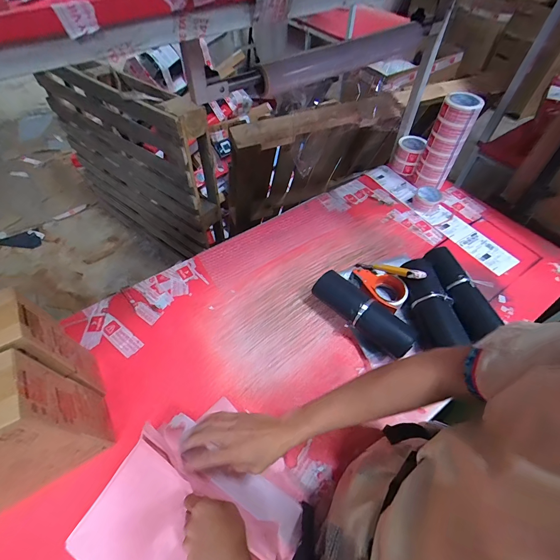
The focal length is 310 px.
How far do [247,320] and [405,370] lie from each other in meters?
0.460

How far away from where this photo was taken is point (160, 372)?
0.700m

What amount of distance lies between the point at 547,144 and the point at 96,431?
4.645 feet

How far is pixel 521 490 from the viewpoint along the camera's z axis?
205mm

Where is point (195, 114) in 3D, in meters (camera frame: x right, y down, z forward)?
(-0.320, -0.626, 1.158)

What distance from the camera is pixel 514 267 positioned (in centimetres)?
90.3

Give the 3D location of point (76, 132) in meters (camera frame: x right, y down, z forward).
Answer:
(-1.166, -0.847, 1.752)

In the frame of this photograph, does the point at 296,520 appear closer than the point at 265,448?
No

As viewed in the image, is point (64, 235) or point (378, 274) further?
point (64, 235)

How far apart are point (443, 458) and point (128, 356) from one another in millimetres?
668

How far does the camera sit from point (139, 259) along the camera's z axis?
1.987 m

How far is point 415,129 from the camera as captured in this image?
4.460 feet

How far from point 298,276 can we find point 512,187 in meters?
0.882

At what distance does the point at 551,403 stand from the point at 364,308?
485 mm

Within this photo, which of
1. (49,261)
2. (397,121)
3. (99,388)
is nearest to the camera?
(99,388)

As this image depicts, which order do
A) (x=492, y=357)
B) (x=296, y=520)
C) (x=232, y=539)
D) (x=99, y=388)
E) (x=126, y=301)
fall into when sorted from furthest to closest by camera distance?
1. (x=126, y=301)
2. (x=99, y=388)
3. (x=296, y=520)
4. (x=232, y=539)
5. (x=492, y=357)

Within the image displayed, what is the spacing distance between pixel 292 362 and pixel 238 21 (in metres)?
0.624

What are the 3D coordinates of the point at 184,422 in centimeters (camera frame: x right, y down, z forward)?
(-18.7, 27.9, 59.8)

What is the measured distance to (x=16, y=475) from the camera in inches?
18.52

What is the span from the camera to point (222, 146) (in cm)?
173.4

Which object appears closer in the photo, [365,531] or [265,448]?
[365,531]

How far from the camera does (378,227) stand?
3.306 ft

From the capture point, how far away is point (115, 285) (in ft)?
5.988
